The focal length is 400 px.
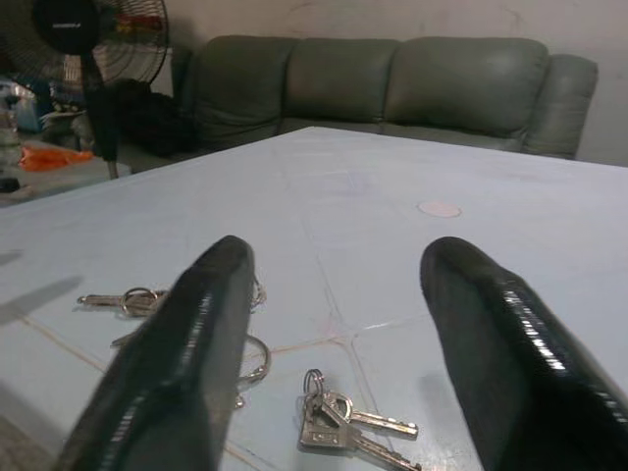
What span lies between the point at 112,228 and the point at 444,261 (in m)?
0.372

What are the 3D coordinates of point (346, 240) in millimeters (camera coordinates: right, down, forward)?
(31, 8, 381)

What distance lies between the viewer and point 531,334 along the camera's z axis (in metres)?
0.063

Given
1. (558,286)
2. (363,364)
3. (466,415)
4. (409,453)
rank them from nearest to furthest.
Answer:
(466,415)
(409,453)
(363,364)
(558,286)

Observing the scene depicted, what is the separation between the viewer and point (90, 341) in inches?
9.54

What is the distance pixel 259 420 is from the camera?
197 mm

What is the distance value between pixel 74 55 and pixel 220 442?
45.05 inches

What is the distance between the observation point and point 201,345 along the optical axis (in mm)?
61

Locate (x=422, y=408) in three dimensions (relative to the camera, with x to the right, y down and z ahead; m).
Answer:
(0.056, 0.091, 0.207)

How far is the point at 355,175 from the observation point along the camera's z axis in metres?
0.591

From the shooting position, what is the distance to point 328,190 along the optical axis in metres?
0.516

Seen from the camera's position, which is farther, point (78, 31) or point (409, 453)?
point (78, 31)

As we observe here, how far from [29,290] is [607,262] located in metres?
0.477

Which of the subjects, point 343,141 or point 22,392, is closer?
point 22,392

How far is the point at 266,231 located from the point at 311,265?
0.269 ft

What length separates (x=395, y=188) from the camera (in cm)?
53.5

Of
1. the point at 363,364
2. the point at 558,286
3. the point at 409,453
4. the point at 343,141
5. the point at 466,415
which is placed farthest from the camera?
the point at 343,141

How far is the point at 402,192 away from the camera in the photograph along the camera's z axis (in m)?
0.523

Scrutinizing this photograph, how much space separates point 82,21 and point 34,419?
3.294ft

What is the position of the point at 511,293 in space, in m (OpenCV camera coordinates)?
(0.035, 0.011, 0.070)

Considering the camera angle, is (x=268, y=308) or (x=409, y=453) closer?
(x=409, y=453)

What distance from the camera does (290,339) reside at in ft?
0.823

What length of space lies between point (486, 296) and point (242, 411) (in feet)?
0.545
